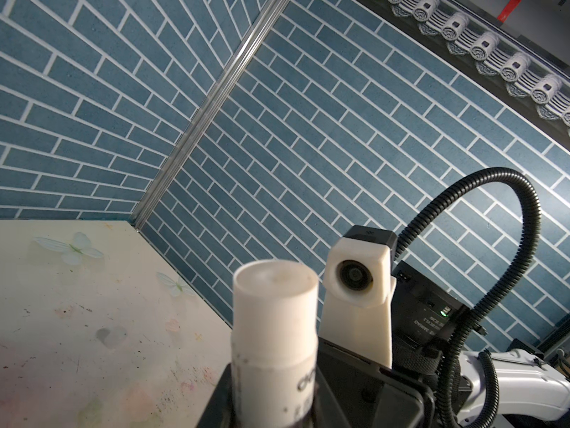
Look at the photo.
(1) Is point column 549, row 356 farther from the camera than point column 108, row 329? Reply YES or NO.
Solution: YES
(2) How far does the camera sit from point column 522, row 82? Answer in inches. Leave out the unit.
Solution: 24.0
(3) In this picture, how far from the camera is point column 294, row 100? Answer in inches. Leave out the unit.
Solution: 27.3
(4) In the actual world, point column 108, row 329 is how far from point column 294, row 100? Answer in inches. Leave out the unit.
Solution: 25.9
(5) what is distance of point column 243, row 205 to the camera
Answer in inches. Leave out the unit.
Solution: 27.7
